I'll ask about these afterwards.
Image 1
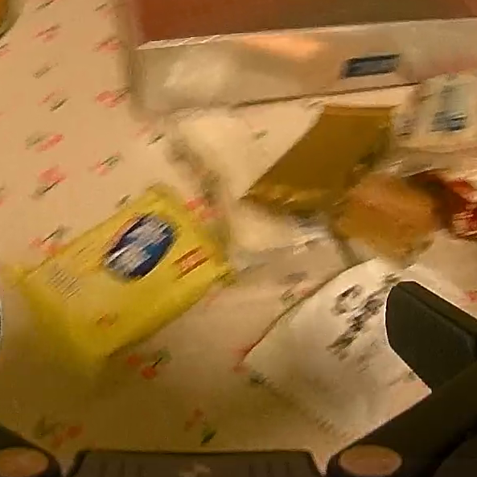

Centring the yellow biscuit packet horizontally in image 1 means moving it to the right.
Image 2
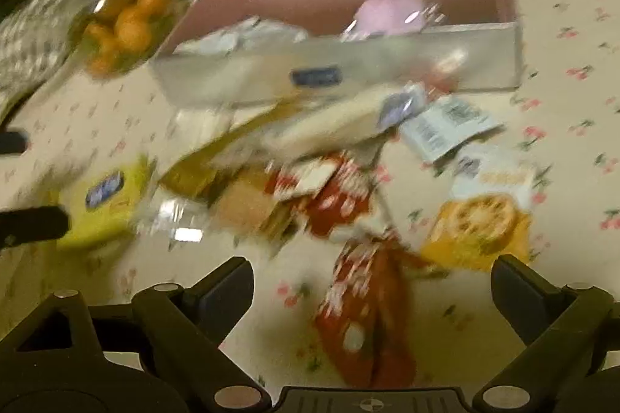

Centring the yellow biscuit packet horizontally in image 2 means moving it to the left.
